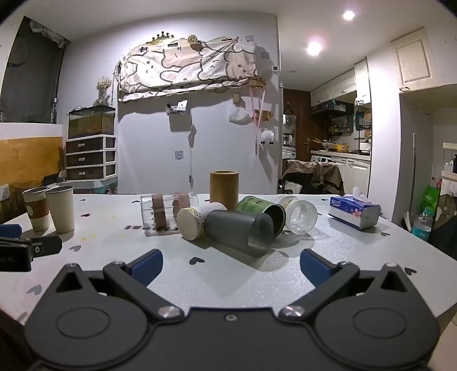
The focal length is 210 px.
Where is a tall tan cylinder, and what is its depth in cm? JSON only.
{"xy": [224, 188], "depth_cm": 49.4}
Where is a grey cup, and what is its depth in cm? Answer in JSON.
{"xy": [238, 233], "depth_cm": 34.5}
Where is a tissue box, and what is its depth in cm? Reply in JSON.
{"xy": [354, 211], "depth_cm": 46.3}
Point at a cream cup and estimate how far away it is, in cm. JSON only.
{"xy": [193, 221], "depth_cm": 39.9}
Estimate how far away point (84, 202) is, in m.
0.676
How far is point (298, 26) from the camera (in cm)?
130.0
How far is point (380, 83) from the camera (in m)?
1.449
